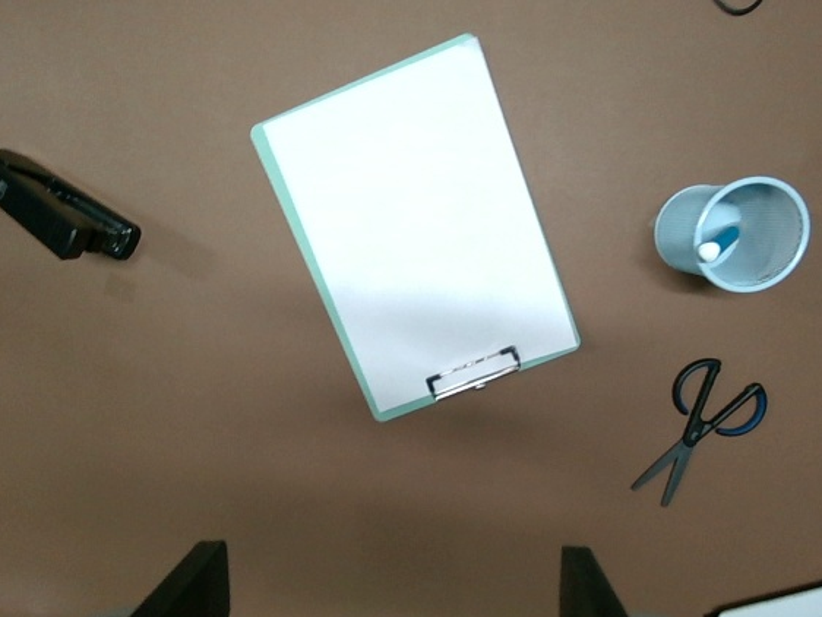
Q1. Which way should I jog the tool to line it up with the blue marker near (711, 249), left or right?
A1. right

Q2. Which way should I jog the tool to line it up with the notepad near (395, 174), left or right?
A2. left

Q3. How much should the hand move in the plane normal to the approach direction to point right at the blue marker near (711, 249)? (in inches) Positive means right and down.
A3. (8.7, -4.2)

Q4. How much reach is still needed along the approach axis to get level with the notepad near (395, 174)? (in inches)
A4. 15.3

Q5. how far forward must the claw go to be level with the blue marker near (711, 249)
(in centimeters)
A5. 27.6

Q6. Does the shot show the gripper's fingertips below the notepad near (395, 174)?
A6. yes

